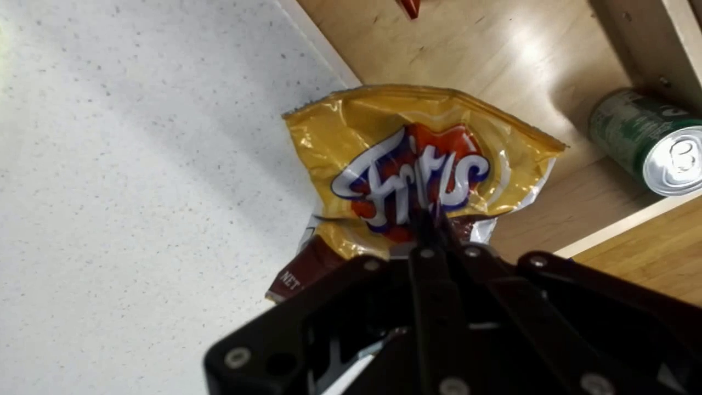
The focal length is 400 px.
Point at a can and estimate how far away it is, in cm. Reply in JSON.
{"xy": [647, 137], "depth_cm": 30.4}
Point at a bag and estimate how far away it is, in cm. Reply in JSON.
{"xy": [373, 175], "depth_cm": 16.7}
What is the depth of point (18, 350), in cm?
38.0
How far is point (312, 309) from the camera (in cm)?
10.0
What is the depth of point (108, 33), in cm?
23.6
